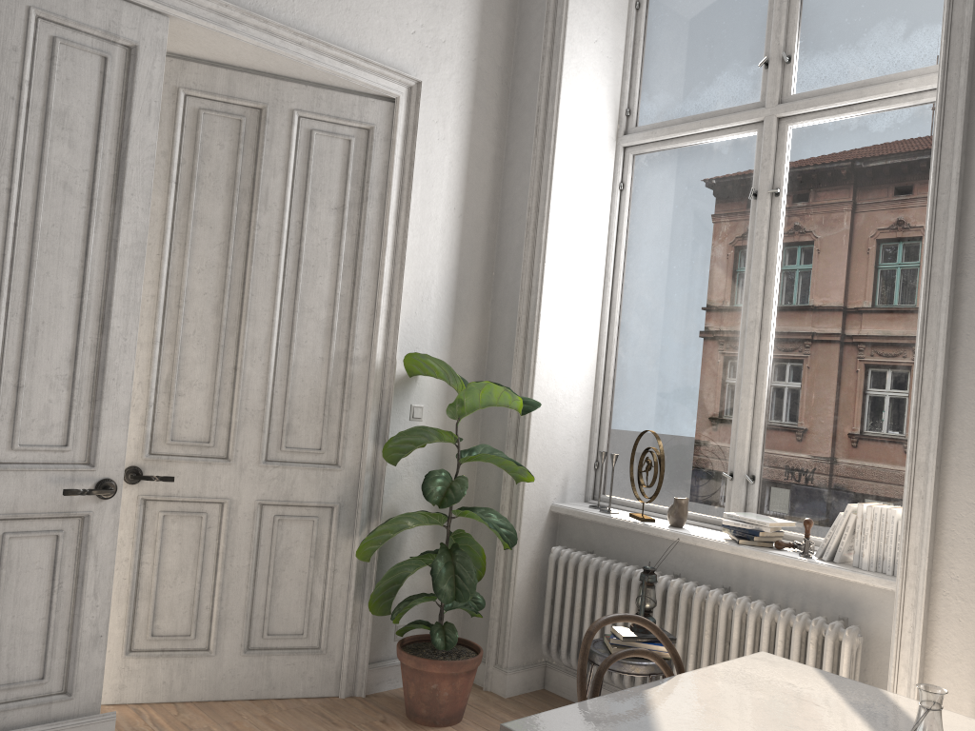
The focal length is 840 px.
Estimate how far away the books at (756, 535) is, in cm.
361.3
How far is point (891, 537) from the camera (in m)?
3.198
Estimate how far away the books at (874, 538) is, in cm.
323.6
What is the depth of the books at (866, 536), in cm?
329.3
